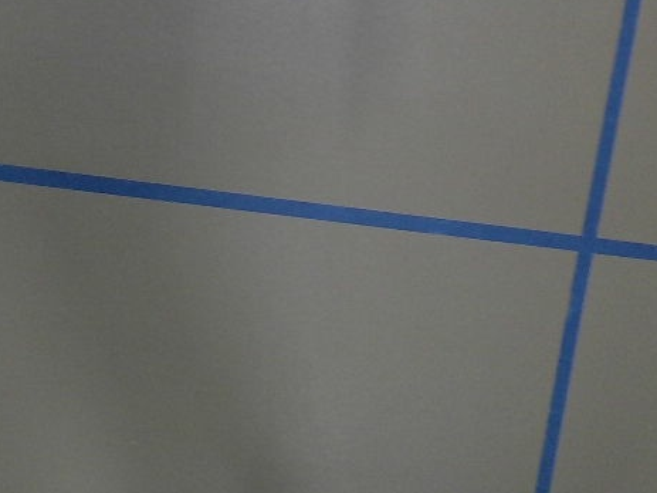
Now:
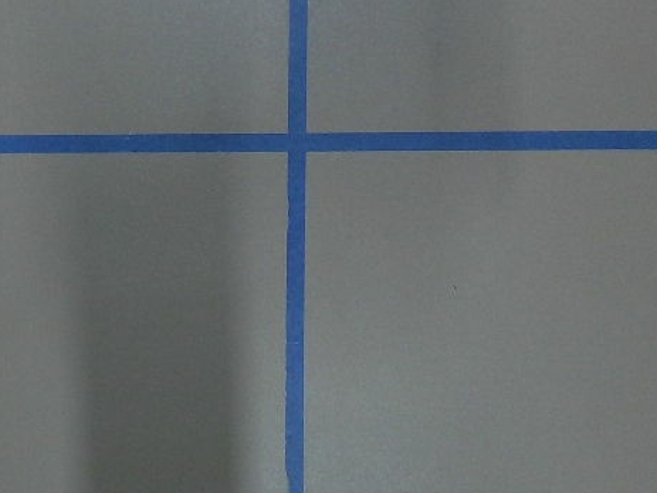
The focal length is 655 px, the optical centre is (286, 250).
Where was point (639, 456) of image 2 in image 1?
out of view
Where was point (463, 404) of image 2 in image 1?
[651, 457]
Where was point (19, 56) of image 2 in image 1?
[309, 125]
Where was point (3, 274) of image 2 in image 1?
[273, 321]
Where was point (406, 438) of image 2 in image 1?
[602, 482]
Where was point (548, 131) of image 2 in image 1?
out of view
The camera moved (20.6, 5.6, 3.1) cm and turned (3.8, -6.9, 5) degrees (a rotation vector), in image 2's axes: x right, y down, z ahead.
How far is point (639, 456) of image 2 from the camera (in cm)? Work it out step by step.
In image 1: out of view, so can't triangulate
Depth by eye ≈ 35.4 cm
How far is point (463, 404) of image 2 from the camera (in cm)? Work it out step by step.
In image 1: (651, 457)
Lens distortion: small
Corrected for the turn = (651, 457) rotated by (-3.8, 6.9, -5) degrees = (794, 485)
Disparity in x = 794 - 463 = 331 px
Pixels from centre = 794 - 286 = 508 px
Depth = (focal length × move right - pixels from centre × move ahead) / disparity = (655 × 20.6 - 508 × 3.1) / 331 = (13493 - 1574.8) / 331 = 11918.2 / 331 = 36.0 cm
